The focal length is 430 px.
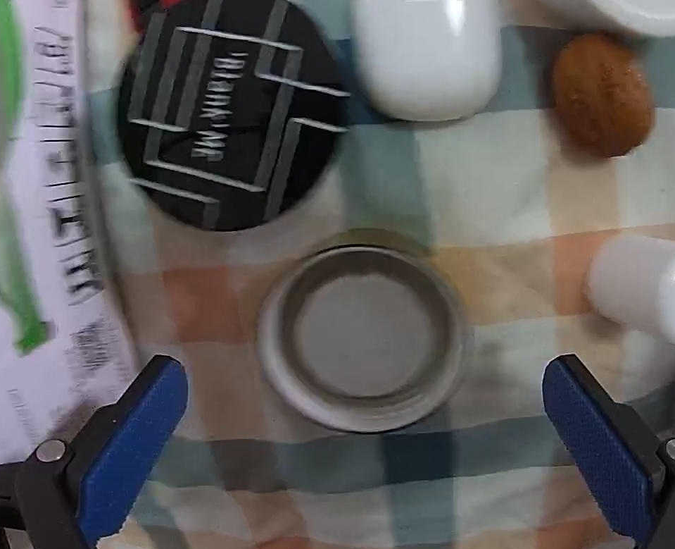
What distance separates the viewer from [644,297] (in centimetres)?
9.8

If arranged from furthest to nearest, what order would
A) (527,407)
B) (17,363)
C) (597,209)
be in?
(527,407), (597,209), (17,363)

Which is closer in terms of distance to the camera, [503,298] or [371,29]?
[371,29]

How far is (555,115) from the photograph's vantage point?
0.372ft

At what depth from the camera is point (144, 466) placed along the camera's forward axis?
8.6cm

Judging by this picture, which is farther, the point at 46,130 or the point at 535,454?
the point at 535,454

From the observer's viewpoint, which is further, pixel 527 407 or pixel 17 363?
pixel 527 407

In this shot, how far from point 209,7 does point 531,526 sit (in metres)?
0.227

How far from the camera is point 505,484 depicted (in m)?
0.149

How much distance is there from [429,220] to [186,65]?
85 millimetres

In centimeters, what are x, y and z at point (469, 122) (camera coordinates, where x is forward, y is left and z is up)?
(11.8, -3.9, 4.4)

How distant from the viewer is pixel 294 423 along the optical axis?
0.149 m

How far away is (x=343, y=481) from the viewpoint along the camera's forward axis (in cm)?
15.4

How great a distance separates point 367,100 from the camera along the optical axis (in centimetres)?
12.0

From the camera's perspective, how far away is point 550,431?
0.141 metres

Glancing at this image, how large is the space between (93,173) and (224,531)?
160 millimetres

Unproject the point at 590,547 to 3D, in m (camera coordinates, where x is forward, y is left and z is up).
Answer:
(0.155, -0.120, -0.140)

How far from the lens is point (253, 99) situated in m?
0.109

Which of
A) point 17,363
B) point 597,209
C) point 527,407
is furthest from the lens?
point 527,407

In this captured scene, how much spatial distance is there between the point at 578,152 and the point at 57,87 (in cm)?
17.5

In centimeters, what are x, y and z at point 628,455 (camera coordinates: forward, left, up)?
(6.4, -5.4, -3.6)

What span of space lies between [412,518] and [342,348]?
0.273 ft
